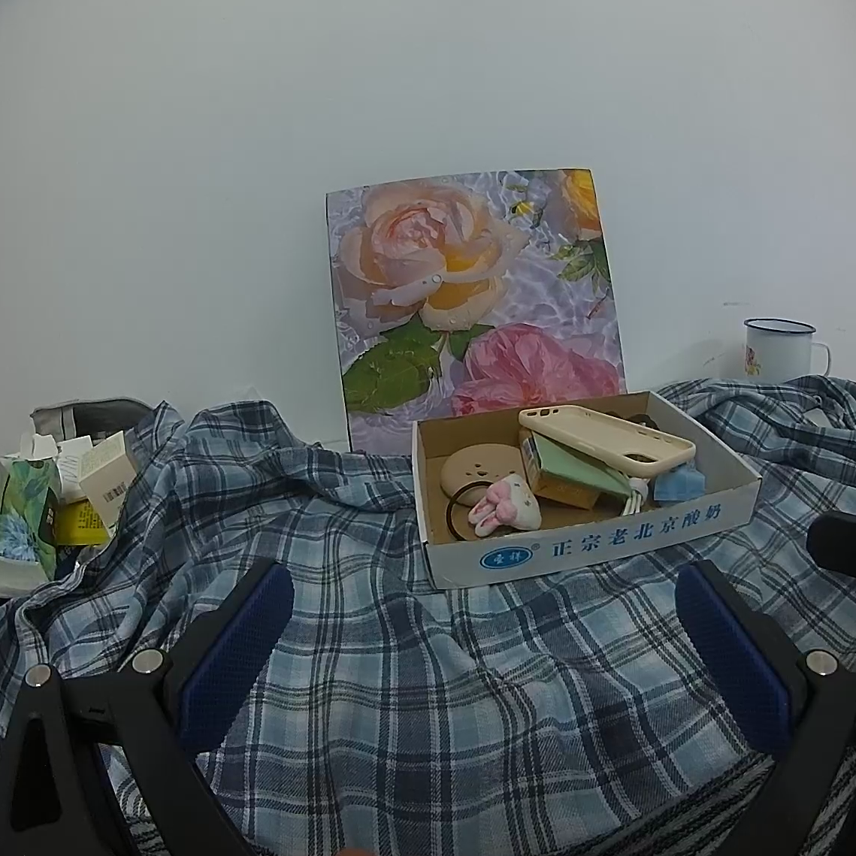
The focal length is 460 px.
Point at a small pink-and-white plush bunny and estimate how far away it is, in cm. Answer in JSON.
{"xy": [505, 509], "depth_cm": 31.3}
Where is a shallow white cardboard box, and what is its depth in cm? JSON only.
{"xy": [584, 554], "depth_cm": 28.0}
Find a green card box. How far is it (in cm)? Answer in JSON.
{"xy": [573, 475], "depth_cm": 32.0}
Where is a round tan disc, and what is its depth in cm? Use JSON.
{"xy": [475, 467], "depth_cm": 38.5}
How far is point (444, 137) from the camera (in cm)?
46.0
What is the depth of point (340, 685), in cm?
20.6
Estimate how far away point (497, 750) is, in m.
0.17
